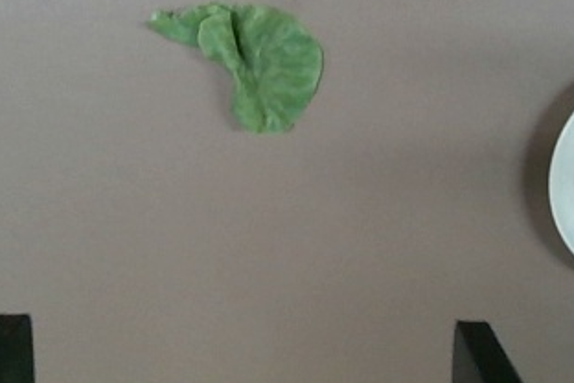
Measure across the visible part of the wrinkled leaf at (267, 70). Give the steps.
Actual size ≈ 12.0 cm
Opposite edges: (205, 4), (305, 110)
Size in the image = √((305 - 205)² + (110 - 4)²) = 146 px
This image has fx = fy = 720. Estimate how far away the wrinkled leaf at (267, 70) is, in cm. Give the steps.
Depth = focal length × actual size / size in the image = 720 × 12.0 / 146 = 59.2 cm
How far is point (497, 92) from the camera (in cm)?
59.9
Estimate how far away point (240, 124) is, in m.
0.604
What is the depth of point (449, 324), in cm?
63.1
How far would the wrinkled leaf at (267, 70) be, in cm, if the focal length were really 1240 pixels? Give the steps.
Depth = focal length × actual size / size in the image = 1240 × 12.0 / 146 = 101.9 cm
